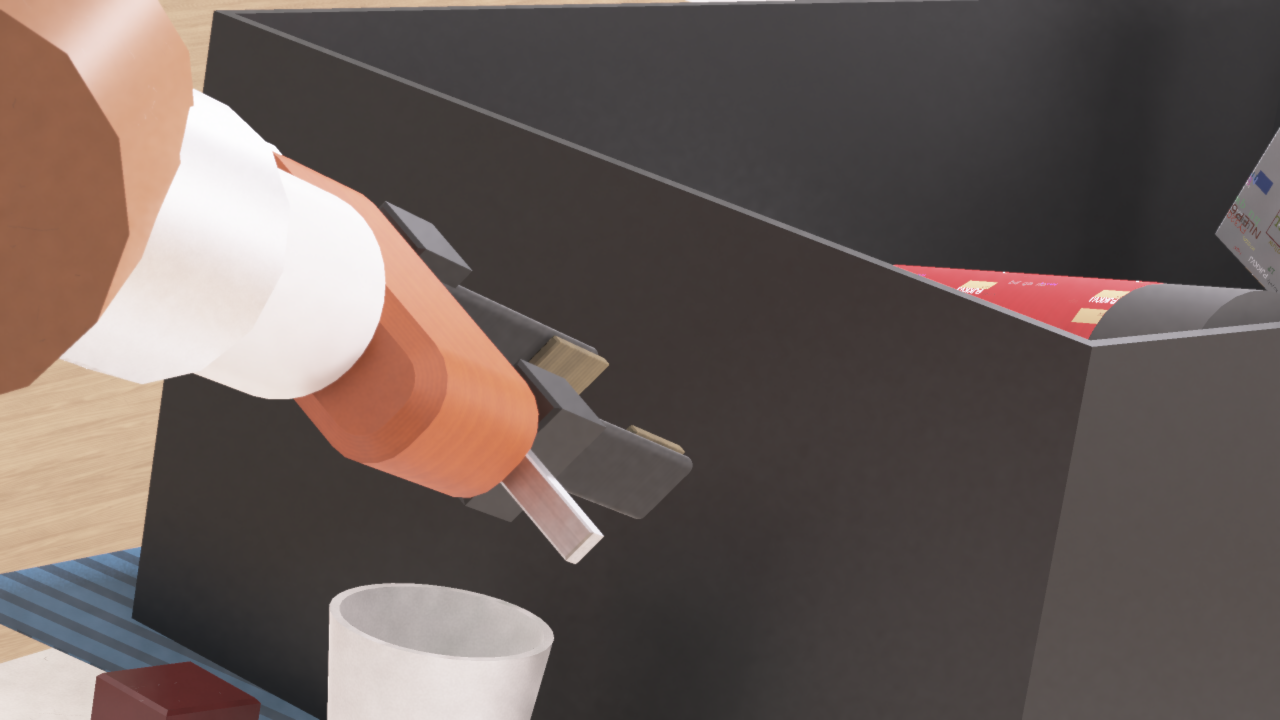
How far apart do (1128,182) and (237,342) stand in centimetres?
111.9

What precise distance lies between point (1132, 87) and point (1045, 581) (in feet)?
2.075

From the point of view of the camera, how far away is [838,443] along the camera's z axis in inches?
53.10

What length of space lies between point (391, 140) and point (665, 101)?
0.239 metres

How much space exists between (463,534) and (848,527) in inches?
6.76

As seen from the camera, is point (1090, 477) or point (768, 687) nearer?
point (1090, 477)

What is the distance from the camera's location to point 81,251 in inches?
28.60

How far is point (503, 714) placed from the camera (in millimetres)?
1364

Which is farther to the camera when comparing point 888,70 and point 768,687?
point 888,70

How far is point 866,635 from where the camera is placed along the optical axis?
1.346 m

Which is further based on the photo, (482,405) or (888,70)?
(888,70)

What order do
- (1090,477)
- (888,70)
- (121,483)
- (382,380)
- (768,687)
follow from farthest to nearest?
1. (121,483)
2. (888,70)
3. (768,687)
4. (1090,477)
5. (382,380)

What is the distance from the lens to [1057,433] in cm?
128.7

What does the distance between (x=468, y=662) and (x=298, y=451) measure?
0.199 meters

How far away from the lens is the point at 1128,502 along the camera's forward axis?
4.295ft

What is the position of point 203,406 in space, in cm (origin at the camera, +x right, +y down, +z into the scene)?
(-15.0, 1.6, 156.4)

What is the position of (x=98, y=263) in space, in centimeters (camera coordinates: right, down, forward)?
(-8.7, -1.5, 72.7)

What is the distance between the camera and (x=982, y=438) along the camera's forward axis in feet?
4.291

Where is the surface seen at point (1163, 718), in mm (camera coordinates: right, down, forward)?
(156, 107, 1352)

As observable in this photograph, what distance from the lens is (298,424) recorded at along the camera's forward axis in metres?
1.528

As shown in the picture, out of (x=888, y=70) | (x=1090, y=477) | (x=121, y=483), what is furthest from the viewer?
(x=121, y=483)

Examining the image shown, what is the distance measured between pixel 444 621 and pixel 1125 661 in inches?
8.63

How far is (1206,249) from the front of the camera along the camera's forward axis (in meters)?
1.963
